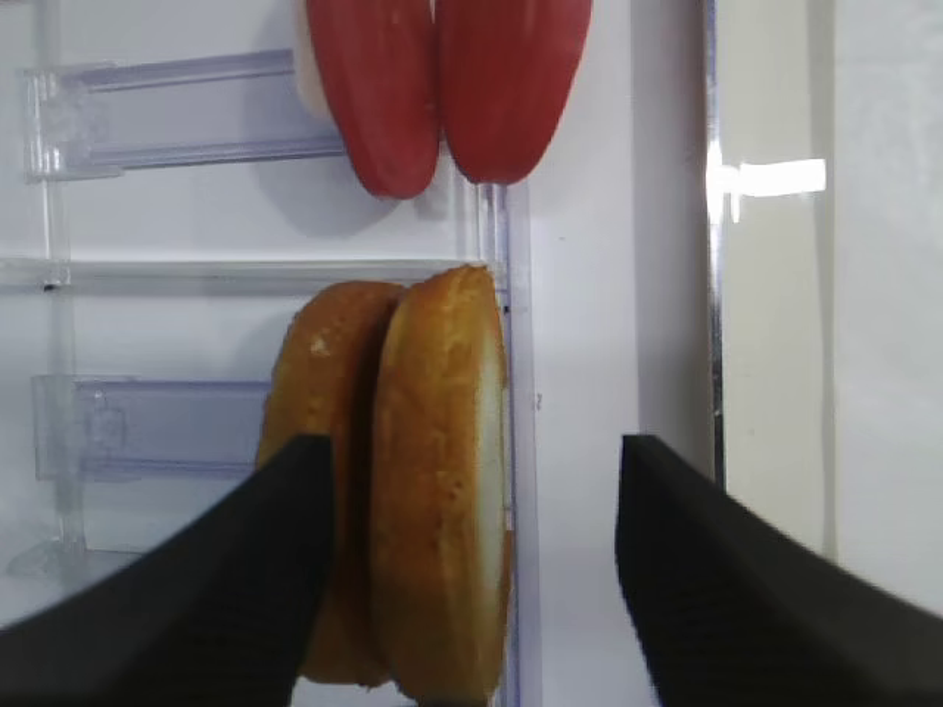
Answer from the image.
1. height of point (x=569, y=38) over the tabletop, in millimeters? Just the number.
70
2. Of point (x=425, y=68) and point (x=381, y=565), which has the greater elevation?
point (x=381, y=565)
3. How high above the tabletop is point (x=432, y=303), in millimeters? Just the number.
87
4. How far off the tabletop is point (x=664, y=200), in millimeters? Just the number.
0
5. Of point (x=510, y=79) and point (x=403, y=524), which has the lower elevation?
point (x=510, y=79)
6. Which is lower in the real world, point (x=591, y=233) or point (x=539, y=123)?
point (x=591, y=233)
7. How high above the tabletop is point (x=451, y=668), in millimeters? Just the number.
103
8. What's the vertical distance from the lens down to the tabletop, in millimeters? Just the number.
226
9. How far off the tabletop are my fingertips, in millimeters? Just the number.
111
